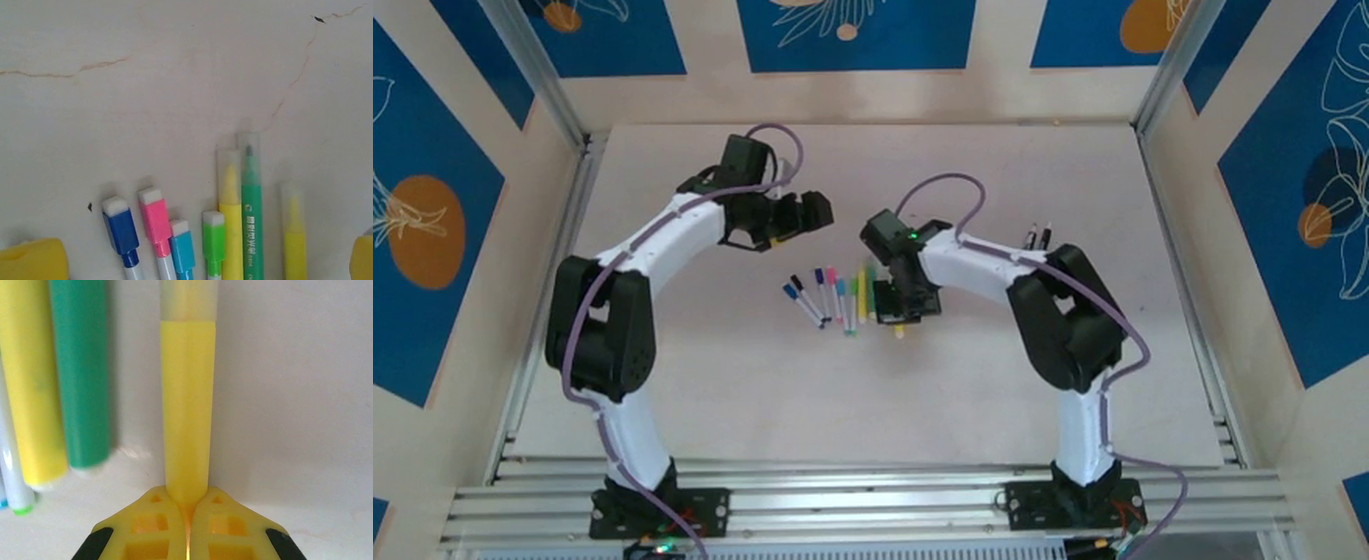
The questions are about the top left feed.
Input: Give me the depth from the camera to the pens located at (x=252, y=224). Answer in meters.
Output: 0.228
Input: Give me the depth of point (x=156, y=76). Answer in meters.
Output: 0.197
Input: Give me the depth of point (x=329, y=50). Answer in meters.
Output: 0.270
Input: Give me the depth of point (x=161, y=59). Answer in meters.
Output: 0.198
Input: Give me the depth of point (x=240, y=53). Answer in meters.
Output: 0.226
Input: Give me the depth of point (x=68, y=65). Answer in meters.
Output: 0.173
